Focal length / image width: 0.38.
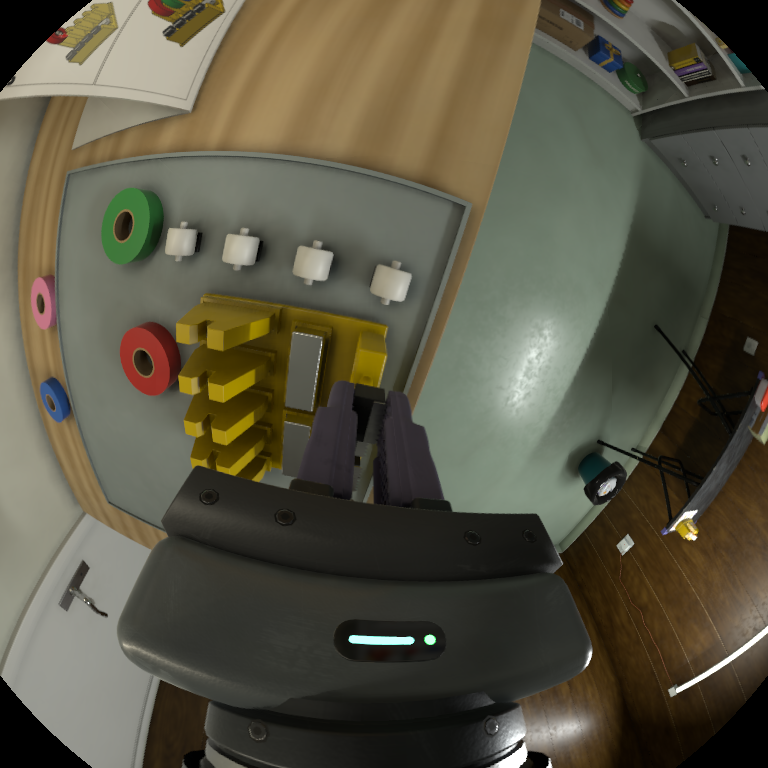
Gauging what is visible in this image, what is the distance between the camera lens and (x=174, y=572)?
34 mm

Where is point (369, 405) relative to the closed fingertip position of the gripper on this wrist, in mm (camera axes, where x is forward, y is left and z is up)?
(-15, -2, 3)

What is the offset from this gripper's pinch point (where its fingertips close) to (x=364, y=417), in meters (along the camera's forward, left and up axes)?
(-0.012, 0.000, -0.003)

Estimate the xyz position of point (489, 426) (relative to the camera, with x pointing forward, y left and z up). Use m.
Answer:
(1.306, -0.500, -0.201)

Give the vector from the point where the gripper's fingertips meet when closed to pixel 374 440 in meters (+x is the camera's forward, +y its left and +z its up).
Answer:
(-0.007, -0.004, -0.015)

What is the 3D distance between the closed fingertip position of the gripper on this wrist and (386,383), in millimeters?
85

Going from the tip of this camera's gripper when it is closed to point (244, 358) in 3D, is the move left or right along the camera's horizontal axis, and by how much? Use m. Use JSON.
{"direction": "left", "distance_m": 0.092}

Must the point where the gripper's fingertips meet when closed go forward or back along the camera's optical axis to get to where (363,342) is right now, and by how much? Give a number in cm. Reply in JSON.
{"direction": "forward", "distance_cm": 2.9}

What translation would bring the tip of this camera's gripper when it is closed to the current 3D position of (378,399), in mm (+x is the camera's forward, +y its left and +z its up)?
(-15, -7, 6)

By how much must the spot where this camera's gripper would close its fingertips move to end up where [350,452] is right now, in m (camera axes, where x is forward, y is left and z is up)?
(-0.056, 0.002, -0.010)

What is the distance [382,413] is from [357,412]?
1.2 cm

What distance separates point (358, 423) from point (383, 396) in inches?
0.72

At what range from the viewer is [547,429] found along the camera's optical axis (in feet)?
4.390

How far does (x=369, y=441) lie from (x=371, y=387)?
28mm

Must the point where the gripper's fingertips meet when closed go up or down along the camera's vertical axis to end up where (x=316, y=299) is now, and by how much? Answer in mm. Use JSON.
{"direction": "up", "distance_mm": 76}

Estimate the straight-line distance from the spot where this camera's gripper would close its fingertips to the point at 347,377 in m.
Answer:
0.075

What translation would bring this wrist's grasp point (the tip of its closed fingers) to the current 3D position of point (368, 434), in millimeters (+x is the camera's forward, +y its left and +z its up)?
(-9, -2, -12)

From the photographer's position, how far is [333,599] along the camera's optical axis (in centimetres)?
4.0

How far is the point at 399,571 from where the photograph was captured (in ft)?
0.161

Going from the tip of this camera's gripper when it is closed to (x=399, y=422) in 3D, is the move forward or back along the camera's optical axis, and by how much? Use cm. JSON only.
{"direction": "back", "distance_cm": 3.1}
